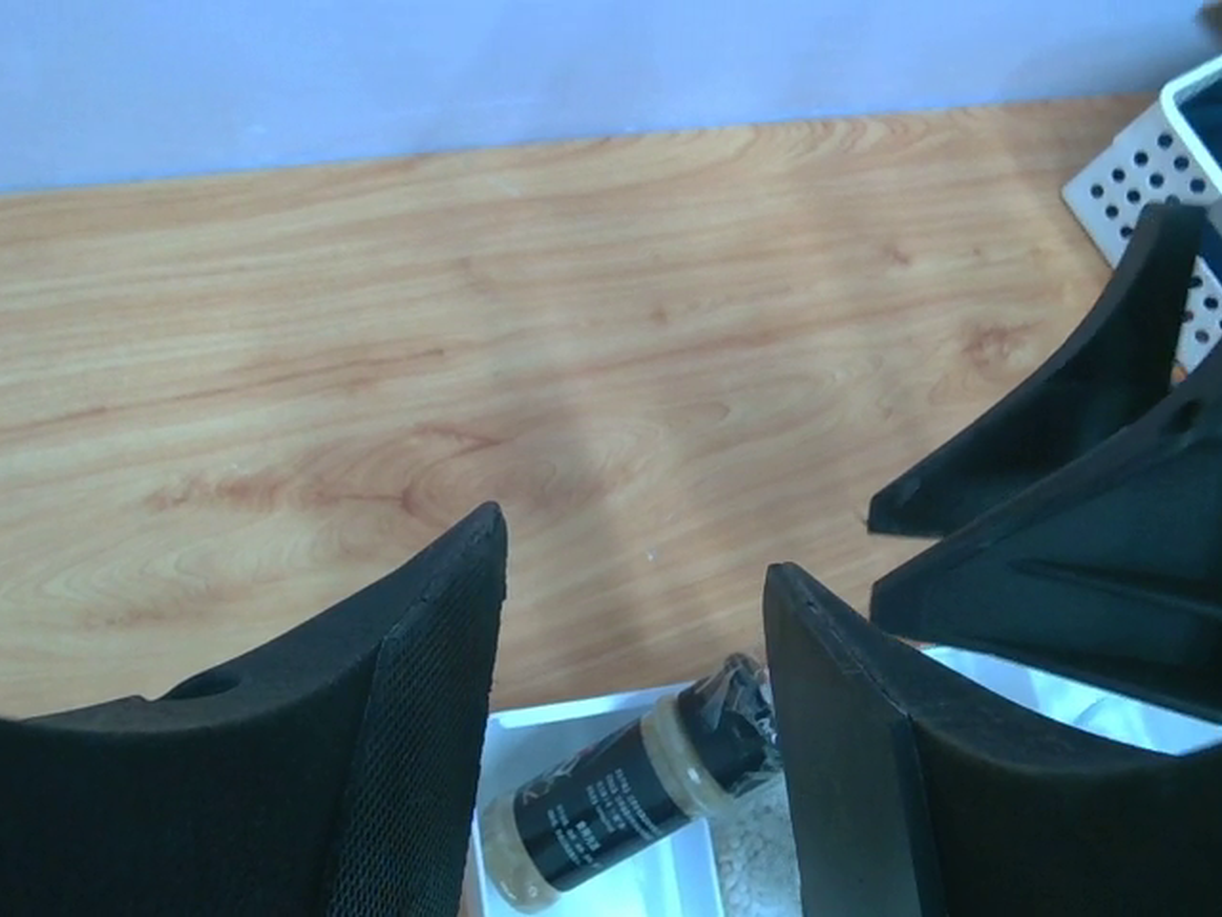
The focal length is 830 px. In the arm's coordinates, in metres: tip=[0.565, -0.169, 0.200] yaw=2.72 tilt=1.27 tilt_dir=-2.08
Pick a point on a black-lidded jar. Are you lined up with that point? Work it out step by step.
Black-lidded jar: at (665, 774)
Spot straight below the gripper: (493, 687)
Error right in the image ~ 0.046 m
Error up in the image ~ -0.031 m
Image right, in the arm's axes = (cos(yaw), sin(yaw)) = (cos(2.72), sin(2.72)) = (-0.912, 0.409)
Image up, in the arm's axes = (-sin(yaw), cos(yaw)) = (-0.409, -0.912)
Move = error right * image right + error up * image up = 0.046 * (-0.912, 0.409) + (-0.031) * (-0.409, -0.912) = (-0.029, 0.047) m
Target = tip + move = (0.565, -0.169) + (-0.029, 0.047) = (0.536, -0.122) m
Length of the move = sqrt((-0.029)**2 + 0.047**2) = 0.055 m
Lined up (within 0.02 m)? 0.055 >= 0.02, so no
